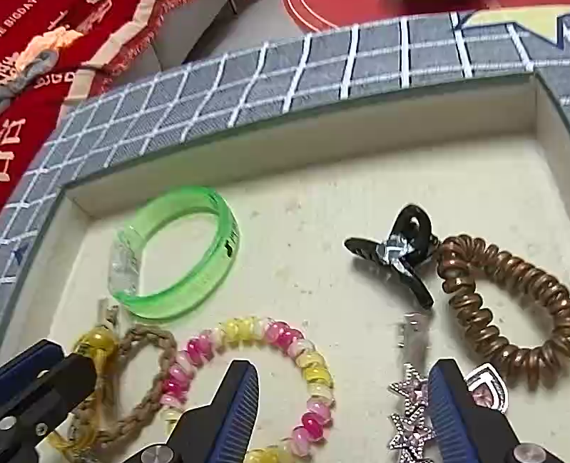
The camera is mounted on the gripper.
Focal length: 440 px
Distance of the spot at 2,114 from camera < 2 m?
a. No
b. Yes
b
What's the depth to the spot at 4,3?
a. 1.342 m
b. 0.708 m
a
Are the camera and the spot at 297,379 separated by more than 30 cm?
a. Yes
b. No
b
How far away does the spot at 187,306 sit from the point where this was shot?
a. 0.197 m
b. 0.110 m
a
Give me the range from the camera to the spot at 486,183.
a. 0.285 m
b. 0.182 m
b
